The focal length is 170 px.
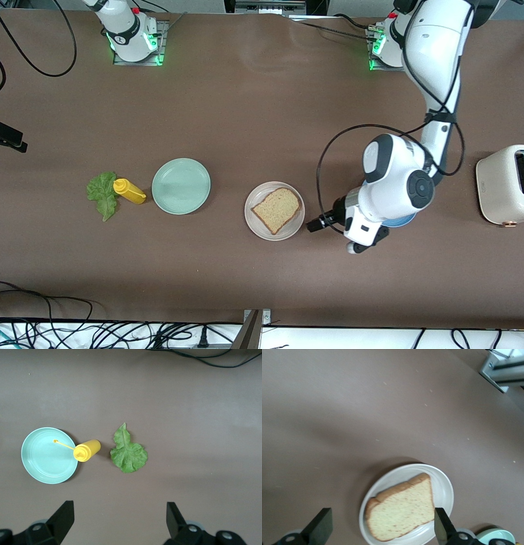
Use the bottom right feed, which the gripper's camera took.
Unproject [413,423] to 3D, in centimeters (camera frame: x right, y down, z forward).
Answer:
(3.8, -4.4, 32.7)

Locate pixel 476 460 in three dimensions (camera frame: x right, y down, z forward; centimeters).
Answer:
(19.6, 3.3, 40.4)

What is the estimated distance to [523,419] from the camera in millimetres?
420

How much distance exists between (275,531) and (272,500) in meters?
0.06

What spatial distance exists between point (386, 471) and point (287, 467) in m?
0.17

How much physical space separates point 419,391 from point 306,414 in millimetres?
194

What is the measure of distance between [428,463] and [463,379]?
7.12 inches

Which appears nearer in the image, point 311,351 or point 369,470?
point 311,351

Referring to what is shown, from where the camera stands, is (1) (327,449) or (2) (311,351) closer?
(2) (311,351)

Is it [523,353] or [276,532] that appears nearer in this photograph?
[276,532]

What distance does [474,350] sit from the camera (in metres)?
0.33

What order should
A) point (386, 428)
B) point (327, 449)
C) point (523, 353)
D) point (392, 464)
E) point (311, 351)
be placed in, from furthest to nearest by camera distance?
point (523, 353), point (392, 464), point (386, 428), point (327, 449), point (311, 351)

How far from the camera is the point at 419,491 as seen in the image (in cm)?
33.9

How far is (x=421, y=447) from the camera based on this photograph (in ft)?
1.13

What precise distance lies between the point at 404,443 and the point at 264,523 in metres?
0.27

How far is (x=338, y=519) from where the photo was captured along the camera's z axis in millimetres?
327

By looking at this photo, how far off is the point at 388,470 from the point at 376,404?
0.413 feet

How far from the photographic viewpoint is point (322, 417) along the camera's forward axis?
0.27 m

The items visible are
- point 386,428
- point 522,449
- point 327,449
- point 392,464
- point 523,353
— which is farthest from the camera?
point 522,449

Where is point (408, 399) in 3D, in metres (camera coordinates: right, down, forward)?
(0.029, -0.085, 0.311)

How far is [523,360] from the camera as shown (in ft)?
0.94

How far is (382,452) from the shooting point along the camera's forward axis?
32.2cm

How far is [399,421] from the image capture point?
1.039 ft
